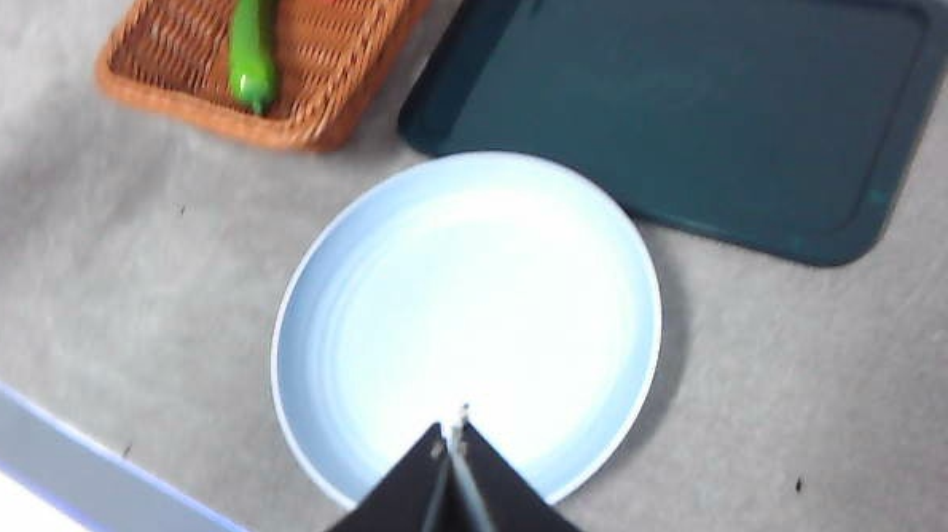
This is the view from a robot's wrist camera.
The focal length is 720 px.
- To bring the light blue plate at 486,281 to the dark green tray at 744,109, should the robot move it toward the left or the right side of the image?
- Right.
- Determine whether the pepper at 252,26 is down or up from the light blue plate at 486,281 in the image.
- Up.
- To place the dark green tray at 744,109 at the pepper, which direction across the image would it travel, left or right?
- Left.
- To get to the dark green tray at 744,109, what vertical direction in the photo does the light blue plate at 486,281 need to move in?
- Up.
